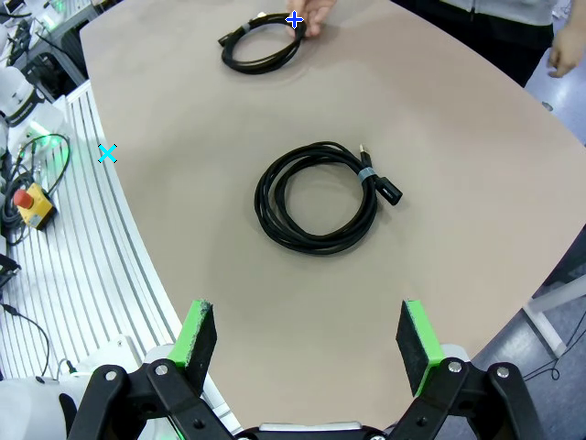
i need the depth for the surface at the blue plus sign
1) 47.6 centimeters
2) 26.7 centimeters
1) 47.6 centimeters
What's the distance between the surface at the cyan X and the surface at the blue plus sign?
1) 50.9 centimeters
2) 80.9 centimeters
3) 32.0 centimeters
1) 50.9 centimeters
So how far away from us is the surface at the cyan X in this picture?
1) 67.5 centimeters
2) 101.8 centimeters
1) 67.5 centimeters
